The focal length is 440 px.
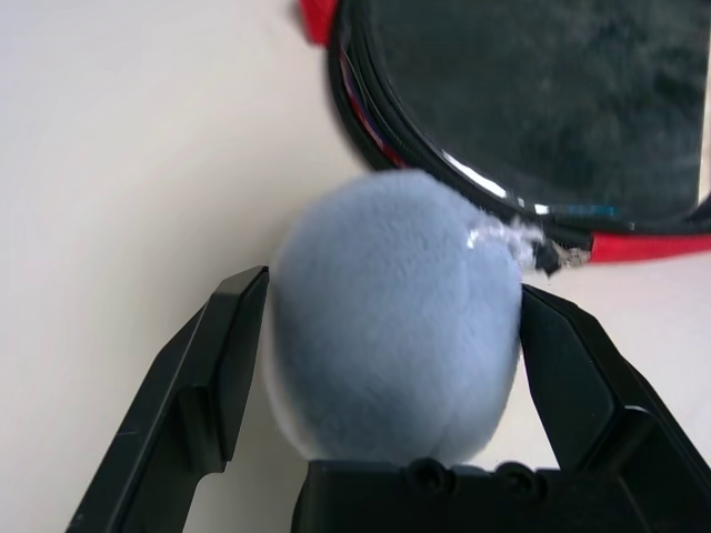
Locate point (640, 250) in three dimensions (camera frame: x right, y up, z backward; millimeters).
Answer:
(106, 7, -162)

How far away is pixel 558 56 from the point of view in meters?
0.180

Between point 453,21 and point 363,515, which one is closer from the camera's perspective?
point 363,515

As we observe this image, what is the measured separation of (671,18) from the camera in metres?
0.187

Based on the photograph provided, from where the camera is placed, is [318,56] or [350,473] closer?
[350,473]

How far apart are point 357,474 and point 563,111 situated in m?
0.167

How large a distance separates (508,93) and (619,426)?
0.139 metres

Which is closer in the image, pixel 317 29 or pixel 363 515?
pixel 363 515

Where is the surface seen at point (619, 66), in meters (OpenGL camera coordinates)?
(0.109, 0.084, -0.180)

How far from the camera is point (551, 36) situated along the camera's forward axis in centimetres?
18.2

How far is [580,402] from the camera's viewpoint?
0.290 feet

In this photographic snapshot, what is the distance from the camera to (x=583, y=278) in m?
0.166

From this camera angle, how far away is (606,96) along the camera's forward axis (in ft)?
0.578

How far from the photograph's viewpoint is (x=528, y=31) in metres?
0.182

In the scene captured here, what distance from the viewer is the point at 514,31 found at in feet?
0.597

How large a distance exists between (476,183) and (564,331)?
0.267 ft
